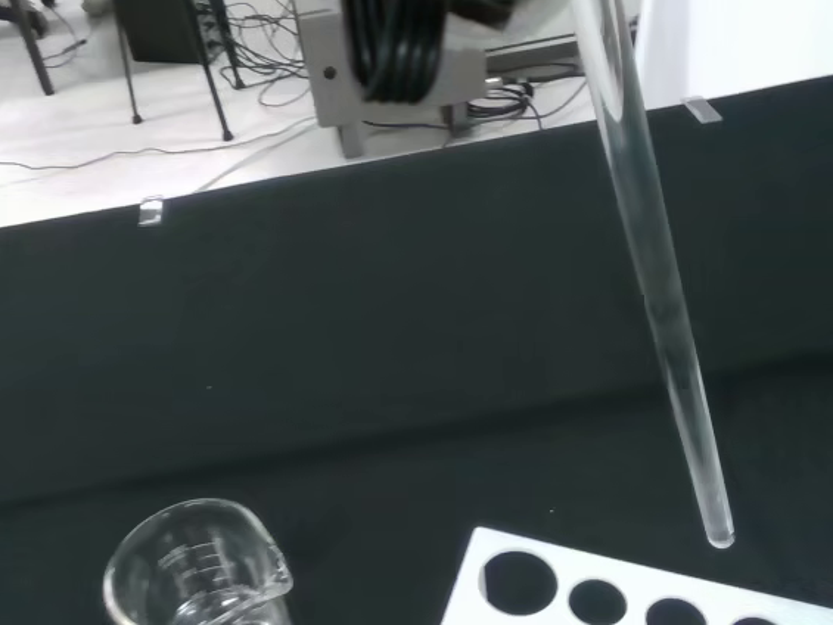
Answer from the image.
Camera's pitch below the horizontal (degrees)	39
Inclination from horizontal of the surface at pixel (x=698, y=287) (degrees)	0
